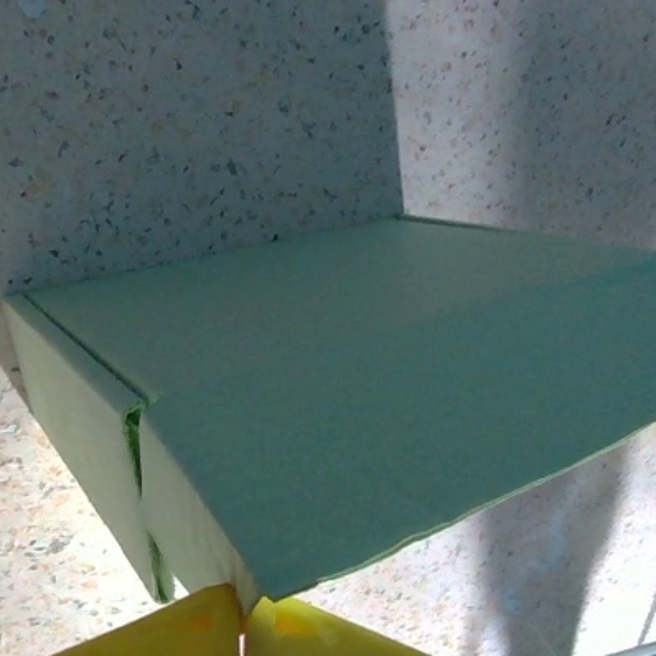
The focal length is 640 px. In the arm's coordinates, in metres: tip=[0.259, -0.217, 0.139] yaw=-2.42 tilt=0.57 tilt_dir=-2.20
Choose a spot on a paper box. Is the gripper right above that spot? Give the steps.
Paper box: at (272, 414)
Going straight down, the gripper lands at: (160, 531)
Offset right in the picture ≈ 0.019 m
Offset up in the picture ≈ 0.022 m
Picture right, in the arm's axes = (cos(yaw), sin(yaw)) = (cos(-2.42), sin(-2.42)) = (-0.751, -0.661)
Picture up, in the arm's axes = (-sin(yaw), cos(yaw)) = (0.661, -0.751)
Move = offset right × picture right + offset up × picture up = 0.019 × (-0.751, -0.661) + 0.022 × (0.661, -0.751) = (0.000, -0.029) m
Target = tip + move = (0.259, -0.217) + (0.000, -0.029) = (0.259, -0.246) m
Length of the move = √(0.000² + (-0.029)²) = 0.029 m
Lined up (within 0.02 m)? 0.029 ≥ 0.02, so no
